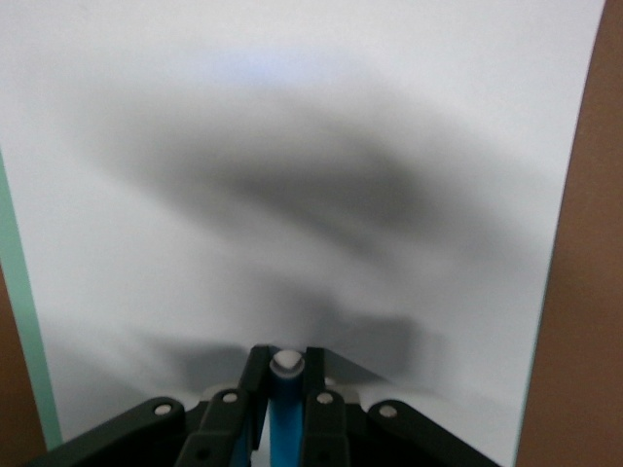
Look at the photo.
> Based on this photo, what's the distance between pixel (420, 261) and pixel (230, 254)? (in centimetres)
7.3
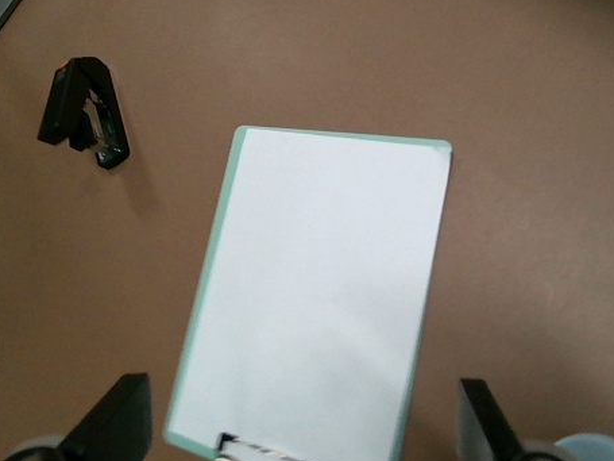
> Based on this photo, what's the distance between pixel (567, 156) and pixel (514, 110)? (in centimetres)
5.6
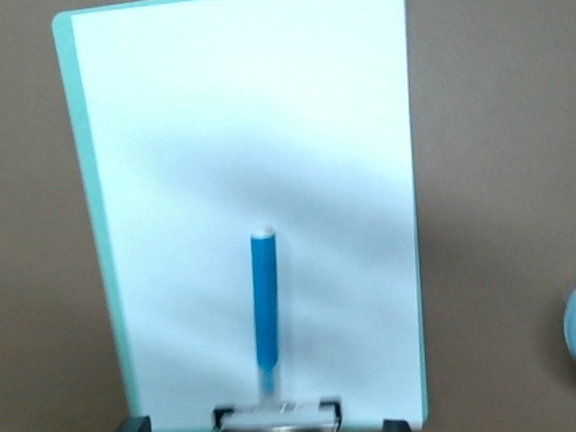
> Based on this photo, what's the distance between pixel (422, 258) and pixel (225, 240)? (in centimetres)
13.6
